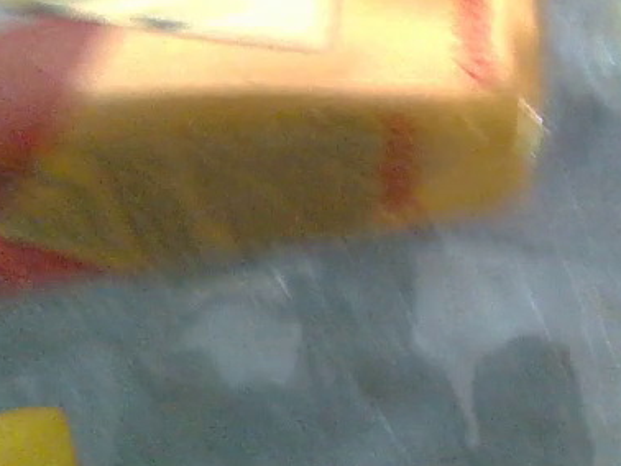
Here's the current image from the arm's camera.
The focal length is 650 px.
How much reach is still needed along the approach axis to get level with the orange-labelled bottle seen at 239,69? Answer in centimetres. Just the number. 2.6
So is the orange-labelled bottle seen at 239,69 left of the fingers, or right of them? left
